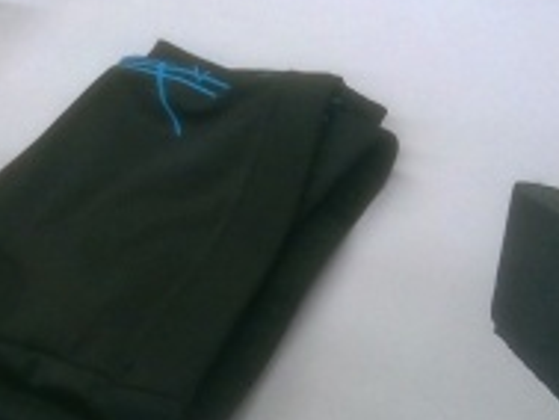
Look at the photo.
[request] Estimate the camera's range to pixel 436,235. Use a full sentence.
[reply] Pixel 436,235 appears at a camera distance of 27 cm.
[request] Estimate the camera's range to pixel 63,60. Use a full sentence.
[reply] Pixel 63,60 appears at a camera distance of 42 cm.
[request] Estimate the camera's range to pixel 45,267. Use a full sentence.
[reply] Pixel 45,267 appears at a camera distance of 26 cm.
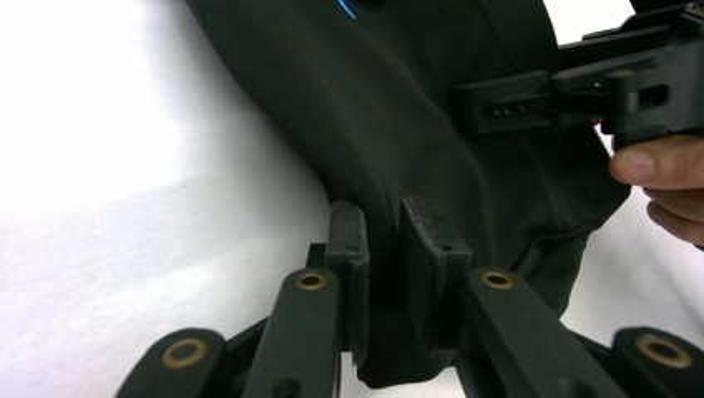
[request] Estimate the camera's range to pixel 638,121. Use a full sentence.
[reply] Pixel 638,121 appears at a camera distance of 12 cm.
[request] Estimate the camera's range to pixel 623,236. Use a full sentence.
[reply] Pixel 623,236 appears at a camera distance of 27 cm.
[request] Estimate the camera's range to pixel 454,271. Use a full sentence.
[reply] Pixel 454,271 appears at a camera distance of 7 cm.
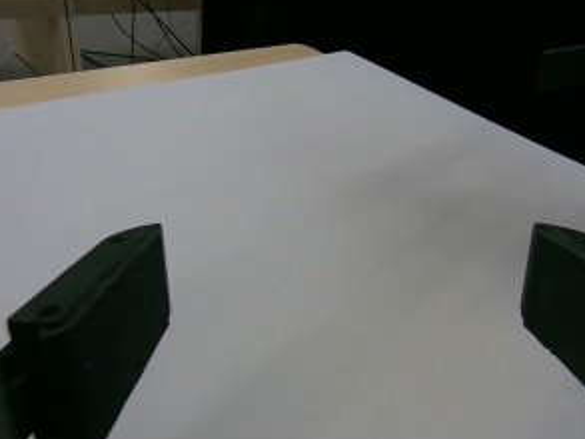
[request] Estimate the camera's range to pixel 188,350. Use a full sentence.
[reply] Pixel 188,350 appears at a camera distance of 23 cm.
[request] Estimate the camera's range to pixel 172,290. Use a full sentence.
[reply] Pixel 172,290 appears at a camera distance of 26 cm.
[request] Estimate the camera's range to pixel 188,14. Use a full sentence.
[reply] Pixel 188,14 appears at a camera distance of 173 cm.
